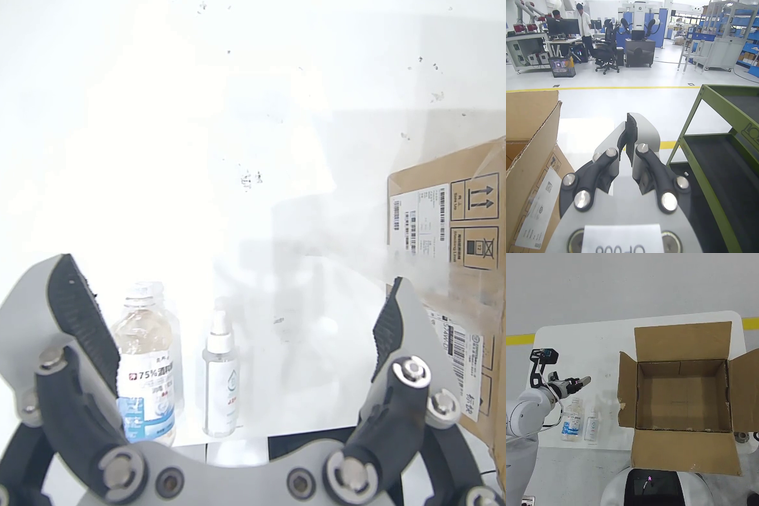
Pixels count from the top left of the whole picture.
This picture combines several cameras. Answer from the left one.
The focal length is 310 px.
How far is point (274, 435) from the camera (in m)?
0.385
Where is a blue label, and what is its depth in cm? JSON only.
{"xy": [144, 366], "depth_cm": 30.1}
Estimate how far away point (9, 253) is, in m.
0.336
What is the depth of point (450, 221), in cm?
25.9
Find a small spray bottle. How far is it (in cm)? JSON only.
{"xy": [220, 382], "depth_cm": 33.3}
